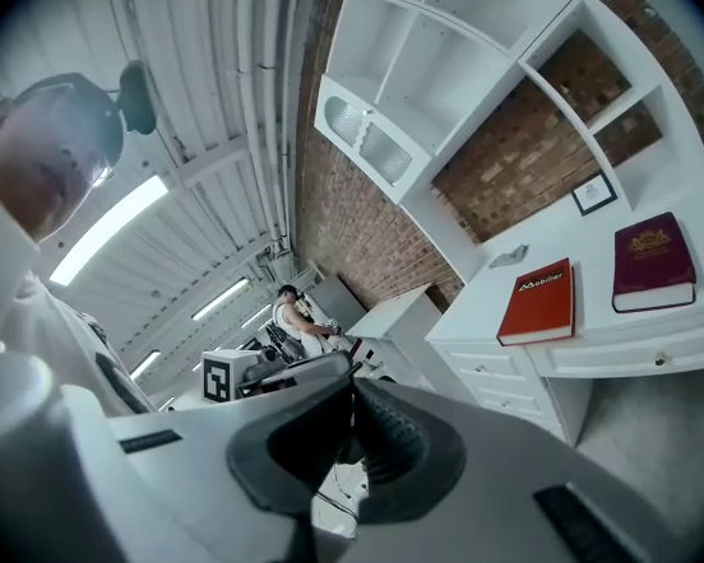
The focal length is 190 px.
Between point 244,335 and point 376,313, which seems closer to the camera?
point 376,313

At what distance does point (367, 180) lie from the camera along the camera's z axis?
132.4 centimetres

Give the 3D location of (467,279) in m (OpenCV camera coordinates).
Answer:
(0.555, -0.012, 0.846)

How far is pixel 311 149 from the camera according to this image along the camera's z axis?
61.17 inches

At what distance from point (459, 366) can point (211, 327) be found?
567.2 cm

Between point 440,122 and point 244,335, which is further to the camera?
point 244,335

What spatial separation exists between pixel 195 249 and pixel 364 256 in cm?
229.5

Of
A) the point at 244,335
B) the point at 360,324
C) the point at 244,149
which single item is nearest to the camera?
the point at 244,149

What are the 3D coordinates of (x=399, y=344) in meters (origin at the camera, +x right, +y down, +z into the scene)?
(0.330, 0.437, 1.274)

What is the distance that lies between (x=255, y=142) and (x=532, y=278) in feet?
6.285

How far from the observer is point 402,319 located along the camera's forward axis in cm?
132.9

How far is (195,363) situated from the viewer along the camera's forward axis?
454.5 centimetres

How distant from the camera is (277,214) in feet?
8.137

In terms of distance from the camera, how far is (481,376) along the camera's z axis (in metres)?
0.568

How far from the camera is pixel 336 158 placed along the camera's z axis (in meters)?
1.412

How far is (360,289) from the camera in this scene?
2.719 metres

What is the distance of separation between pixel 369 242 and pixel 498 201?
1195 mm

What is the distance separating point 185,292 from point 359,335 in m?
3.052

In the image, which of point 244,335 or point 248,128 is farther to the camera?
point 244,335

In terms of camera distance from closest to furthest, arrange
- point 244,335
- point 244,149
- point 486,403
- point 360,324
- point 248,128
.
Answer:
point 486,403
point 248,128
point 244,149
point 360,324
point 244,335

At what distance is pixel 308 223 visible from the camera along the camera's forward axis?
8.703ft

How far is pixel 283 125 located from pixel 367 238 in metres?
1.258

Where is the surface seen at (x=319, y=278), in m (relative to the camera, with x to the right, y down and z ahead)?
(-0.618, -0.063, 3.639)
